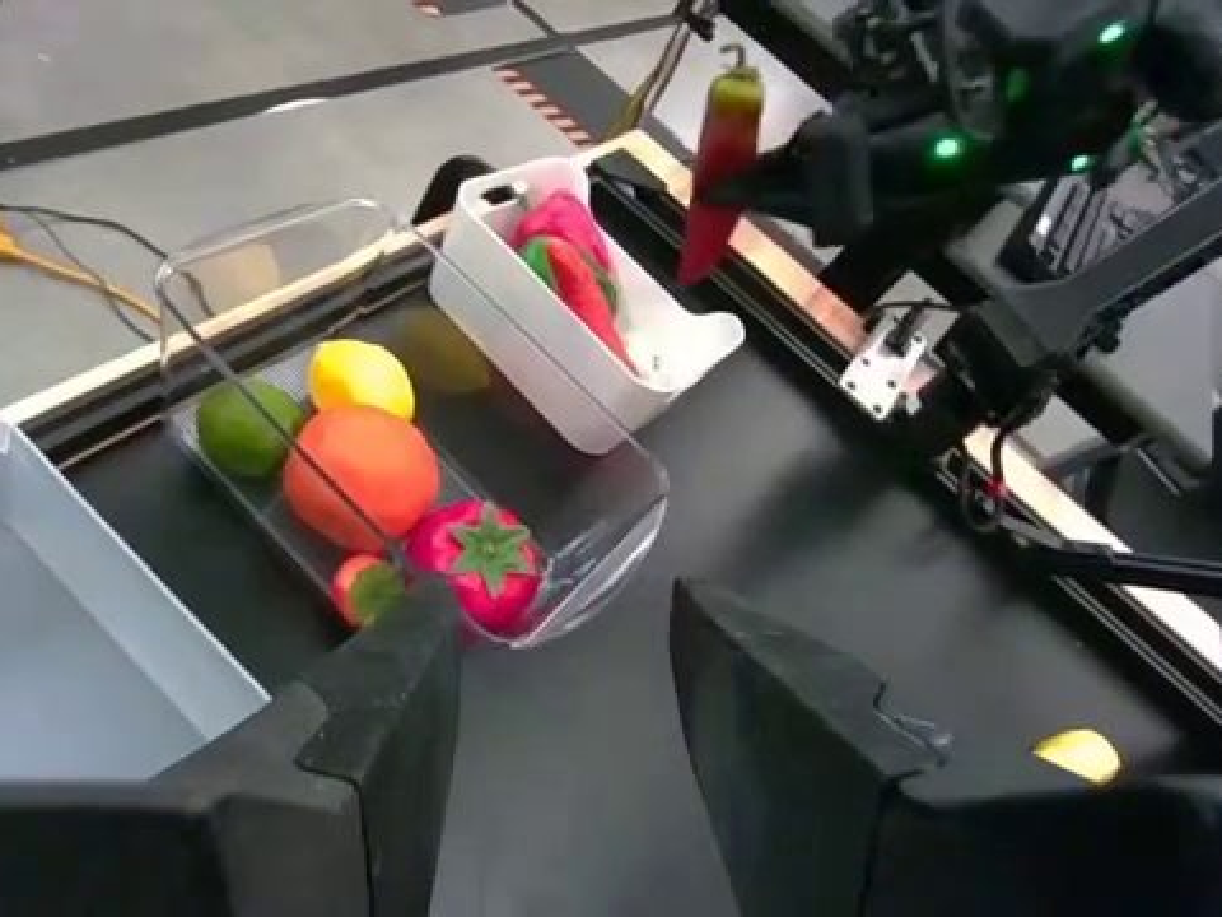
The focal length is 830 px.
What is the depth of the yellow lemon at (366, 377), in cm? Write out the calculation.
Physical size ≈ 5.8 cm
Opposite edges: (308, 370), (411, 383)
Apparent size = √((411 − 308)² + (383 − 370)²) = 104 px
Depth = focal length × physical size / apparent size = 830 × 5.8 / 104 = 46.3 cm
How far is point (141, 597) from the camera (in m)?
0.332
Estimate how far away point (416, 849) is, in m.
0.078
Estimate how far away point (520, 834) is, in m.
0.392
